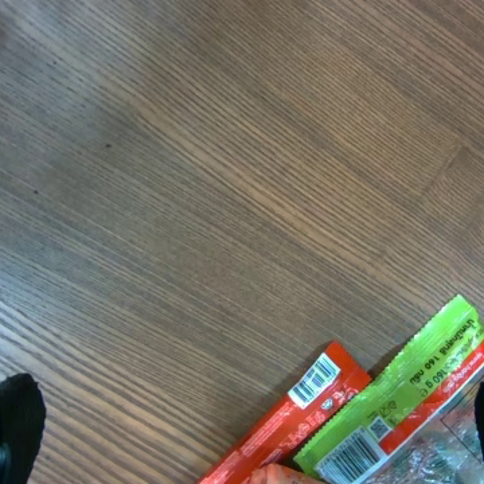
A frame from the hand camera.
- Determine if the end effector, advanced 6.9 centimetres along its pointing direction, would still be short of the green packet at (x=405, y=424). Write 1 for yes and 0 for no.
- 1
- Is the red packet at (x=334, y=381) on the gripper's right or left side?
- For the red packet at (x=334, y=381), it's right.
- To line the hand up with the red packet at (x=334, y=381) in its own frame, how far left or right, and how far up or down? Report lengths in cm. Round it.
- In the end effector's frame, pointing the fingers straight at the red packet at (x=334, y=381) calls for a shift of 4 centimetres to the right and 12 centimetres down.
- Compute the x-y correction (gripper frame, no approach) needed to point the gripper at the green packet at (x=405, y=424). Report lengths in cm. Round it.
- You'd move 9 centimetres to the right and 14 centimetres down.
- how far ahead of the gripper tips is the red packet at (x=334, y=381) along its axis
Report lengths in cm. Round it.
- That'd be 13 centimetres.
